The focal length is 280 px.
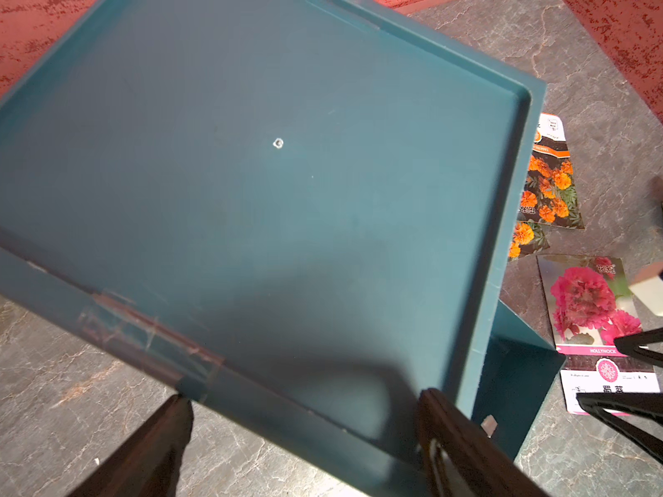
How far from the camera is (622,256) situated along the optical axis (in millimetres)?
422

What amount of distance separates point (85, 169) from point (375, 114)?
12.9 centimetres

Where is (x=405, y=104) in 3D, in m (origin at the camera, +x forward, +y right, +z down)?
(0.144, 0.036, -0.068)

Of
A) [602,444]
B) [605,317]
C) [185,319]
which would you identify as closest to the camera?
[185,319]

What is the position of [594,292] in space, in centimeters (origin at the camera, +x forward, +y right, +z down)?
(39.1, 33.0, 5.2)

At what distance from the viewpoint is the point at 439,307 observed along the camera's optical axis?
0.383 ft

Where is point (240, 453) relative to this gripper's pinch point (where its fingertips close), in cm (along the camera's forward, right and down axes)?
(17.4, -8.2, 14.0)

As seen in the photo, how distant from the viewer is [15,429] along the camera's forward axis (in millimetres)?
234

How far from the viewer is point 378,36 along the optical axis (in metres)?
0.154

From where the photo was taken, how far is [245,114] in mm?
123

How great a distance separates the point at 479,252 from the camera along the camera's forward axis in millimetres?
128

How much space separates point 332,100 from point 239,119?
0.149 ft

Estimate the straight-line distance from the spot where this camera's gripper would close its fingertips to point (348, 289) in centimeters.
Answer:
4.1

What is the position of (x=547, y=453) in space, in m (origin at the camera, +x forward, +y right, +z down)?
(0.334, 0.234, 0.212)

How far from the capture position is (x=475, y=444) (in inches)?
2.88

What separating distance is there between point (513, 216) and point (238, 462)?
303 mm

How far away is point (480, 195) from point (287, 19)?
129mm

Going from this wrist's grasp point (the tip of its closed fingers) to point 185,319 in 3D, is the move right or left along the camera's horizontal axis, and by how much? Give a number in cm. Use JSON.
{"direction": "left", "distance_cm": 4.1}

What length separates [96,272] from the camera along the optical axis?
0.300ft

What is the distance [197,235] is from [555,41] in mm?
675

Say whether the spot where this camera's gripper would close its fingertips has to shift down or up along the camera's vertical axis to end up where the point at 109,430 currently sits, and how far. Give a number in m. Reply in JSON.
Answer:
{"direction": "down", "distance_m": 0.115}

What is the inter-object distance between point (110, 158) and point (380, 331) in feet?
0.412

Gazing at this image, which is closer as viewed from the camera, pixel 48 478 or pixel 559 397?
pixel 48 478

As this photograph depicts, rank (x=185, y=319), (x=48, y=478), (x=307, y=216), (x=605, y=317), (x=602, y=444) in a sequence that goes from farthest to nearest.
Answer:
(x=605, y=317) → (x=602, y=444) → (x=48, y=478) → (x=307, y=216) → (x=185, y=319)

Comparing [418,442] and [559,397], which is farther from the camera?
[559,397]

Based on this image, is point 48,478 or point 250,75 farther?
point 48,478

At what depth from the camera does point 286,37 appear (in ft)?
0.462
